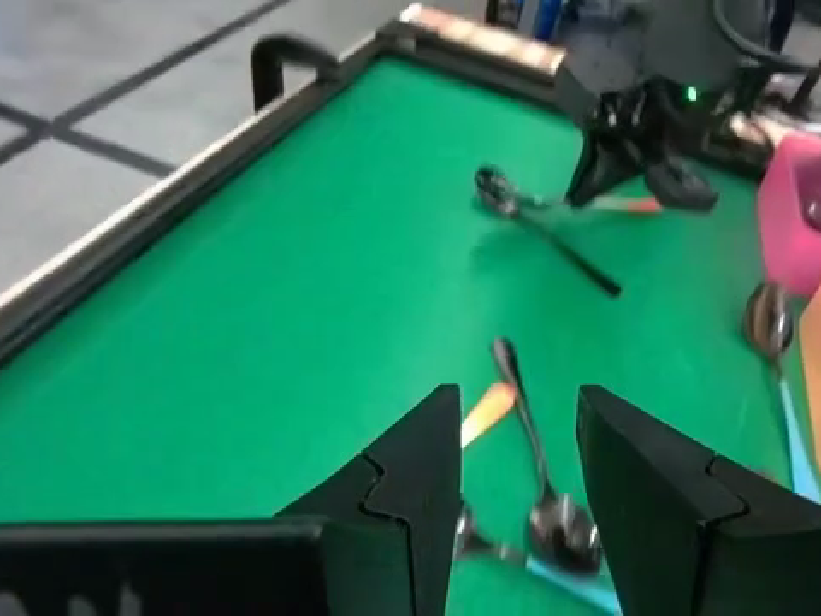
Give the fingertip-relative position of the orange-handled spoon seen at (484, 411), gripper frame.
0.001 meters to the left, 0.124 meters down, 0.215 meters forward
